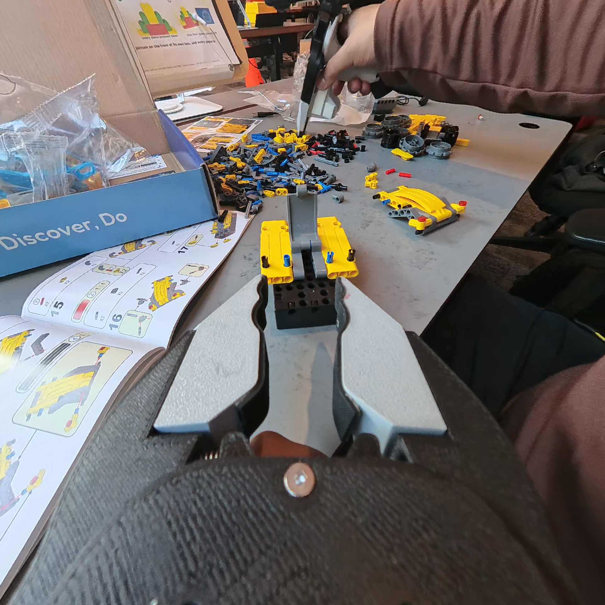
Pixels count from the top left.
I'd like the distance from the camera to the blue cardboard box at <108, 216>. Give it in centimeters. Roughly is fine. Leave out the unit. 23
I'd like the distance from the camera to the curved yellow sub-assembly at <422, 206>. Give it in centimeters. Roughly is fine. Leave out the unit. 27
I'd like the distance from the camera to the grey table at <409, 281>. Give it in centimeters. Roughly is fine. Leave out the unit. 22
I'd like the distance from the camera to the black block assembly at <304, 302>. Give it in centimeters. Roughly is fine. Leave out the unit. 18
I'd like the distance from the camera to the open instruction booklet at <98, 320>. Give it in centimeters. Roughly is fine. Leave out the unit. 19
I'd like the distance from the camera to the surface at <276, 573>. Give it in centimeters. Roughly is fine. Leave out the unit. 4
